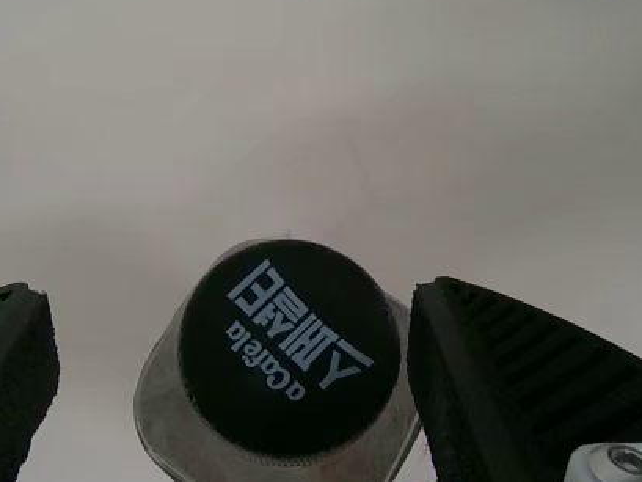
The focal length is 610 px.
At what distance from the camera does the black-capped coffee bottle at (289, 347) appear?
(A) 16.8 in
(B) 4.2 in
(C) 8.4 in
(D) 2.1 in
B
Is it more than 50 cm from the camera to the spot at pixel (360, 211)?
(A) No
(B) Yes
A
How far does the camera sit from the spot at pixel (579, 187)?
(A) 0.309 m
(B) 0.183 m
A
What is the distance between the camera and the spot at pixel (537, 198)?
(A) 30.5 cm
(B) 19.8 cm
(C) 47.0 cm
A
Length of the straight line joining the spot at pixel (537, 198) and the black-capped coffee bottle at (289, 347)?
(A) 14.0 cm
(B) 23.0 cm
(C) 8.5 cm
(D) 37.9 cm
B
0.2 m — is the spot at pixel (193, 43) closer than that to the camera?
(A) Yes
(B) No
B
